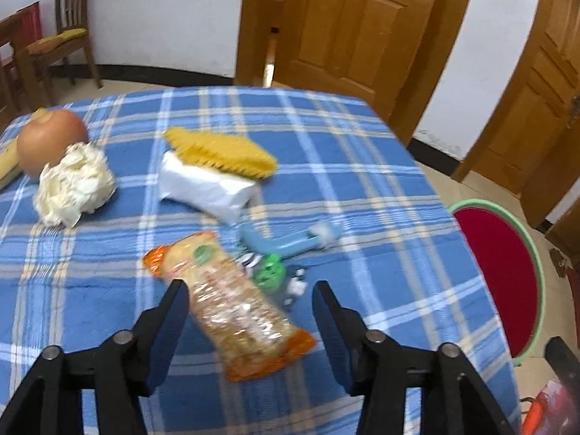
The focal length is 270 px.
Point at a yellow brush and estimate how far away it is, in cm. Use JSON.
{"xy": [220, 152], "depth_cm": 18.7}
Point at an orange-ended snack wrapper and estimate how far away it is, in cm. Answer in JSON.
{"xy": [229, 305], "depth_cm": 13.9}
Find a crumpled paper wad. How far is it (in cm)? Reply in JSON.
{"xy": [73, 184], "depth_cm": 15.5}
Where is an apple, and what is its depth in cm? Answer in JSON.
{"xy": [50, 141], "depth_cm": 16.5}
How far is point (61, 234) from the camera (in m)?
0.170
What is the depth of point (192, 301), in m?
0.139
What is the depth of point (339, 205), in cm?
22.2
